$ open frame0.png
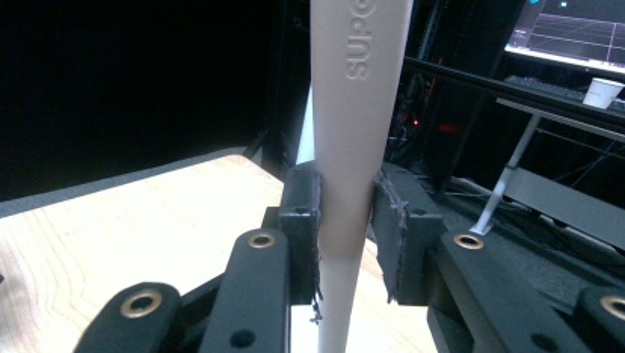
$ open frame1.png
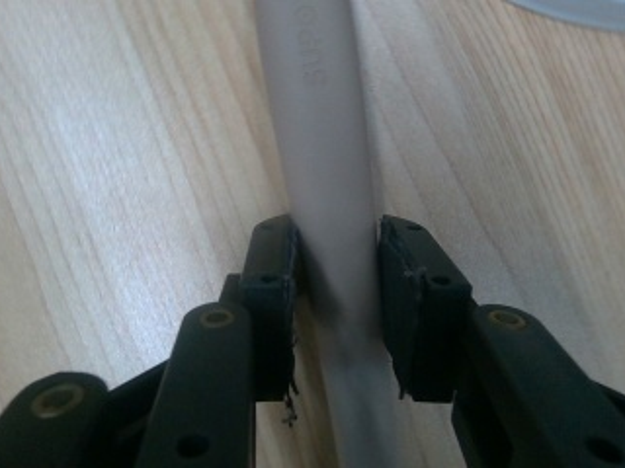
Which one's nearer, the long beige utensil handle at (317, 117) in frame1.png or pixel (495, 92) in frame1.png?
The long beige utensil handle at (317, 117) in frame1.png.
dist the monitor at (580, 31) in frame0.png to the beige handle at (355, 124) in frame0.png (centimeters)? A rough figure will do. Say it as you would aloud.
One hundred thirty-eight centimetres.
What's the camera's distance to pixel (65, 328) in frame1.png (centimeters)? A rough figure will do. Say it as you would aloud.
Eleven centimetres.
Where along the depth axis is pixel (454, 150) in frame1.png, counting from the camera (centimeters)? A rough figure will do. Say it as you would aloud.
Twelve centimetres.
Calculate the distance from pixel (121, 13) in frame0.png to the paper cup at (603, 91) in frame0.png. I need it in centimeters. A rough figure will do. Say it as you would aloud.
One hundred forty-one centimetres.
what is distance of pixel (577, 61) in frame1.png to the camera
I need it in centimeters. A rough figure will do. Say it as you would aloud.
Twelve centimetres.
